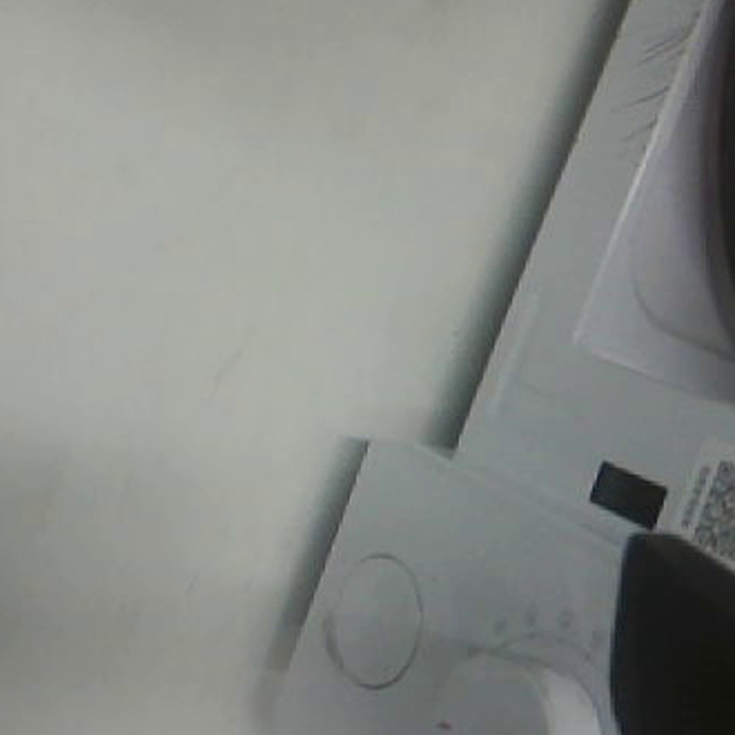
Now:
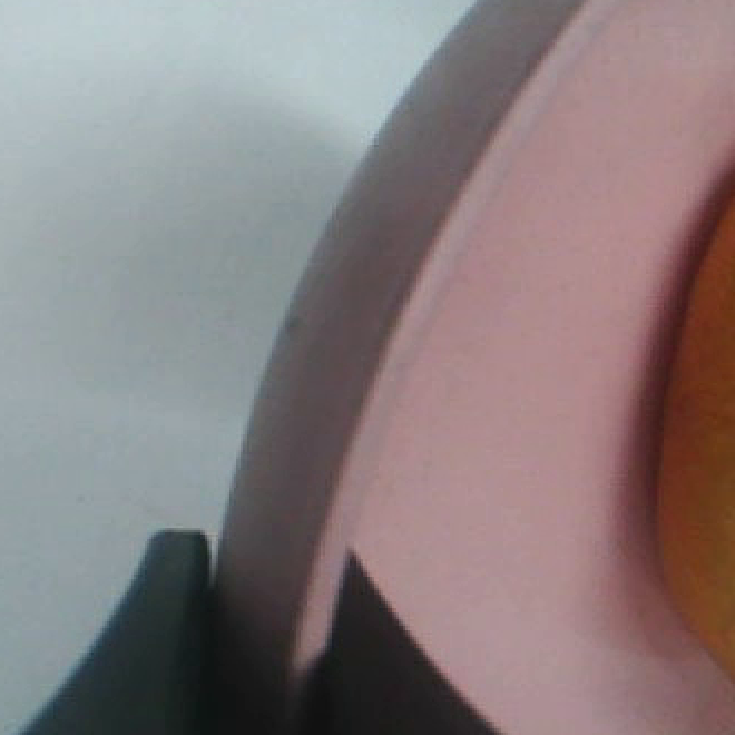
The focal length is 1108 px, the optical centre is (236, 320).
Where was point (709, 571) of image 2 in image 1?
out of view
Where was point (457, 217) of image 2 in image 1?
moved
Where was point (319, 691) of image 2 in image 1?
on the gripper
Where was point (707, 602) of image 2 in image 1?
out of view
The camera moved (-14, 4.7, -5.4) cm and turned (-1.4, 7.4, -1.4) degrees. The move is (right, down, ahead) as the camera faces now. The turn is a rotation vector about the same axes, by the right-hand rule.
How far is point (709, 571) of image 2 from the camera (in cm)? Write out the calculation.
In image 1: out of view, so can't triangulate
Depth by eye ~ 15.4 cm
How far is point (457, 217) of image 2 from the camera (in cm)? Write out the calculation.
In image 1: it moved, so can't triangulate
Depth by eye ~ 9.0 cm
